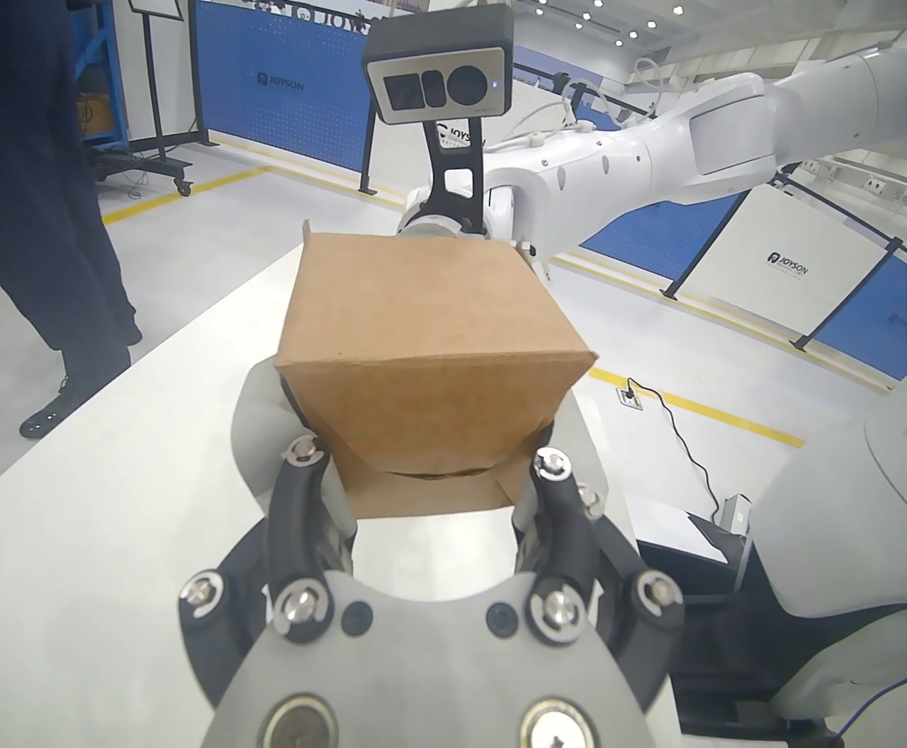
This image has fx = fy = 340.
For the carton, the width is 7.4 centimetres.
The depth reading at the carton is 9.0 centimetres.
